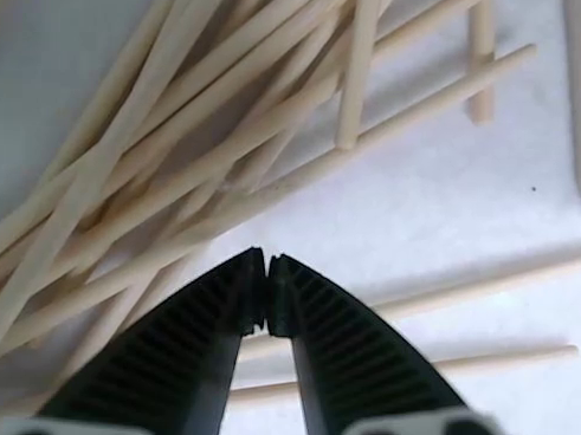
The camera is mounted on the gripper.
Please tell me the depth of pixel (127, 411) as seen from the camera. 3.4 in
What is the distance between the camera and the scattered wooden chopsticks at (206, 131)? 5.4 in
Distance of pixel (210, 375) from the lens? 3.8 in
Find the depth of pixel (65, 420). 3.2 in
What's the depth to pixel (374, 103)? 5.7 in
depth of pixel (514, 326) 6.5 in
What is the distance between the camera and pixel (51, 270)? 5.2 in
Say the depth of pixel (347, 293). 4.6 in
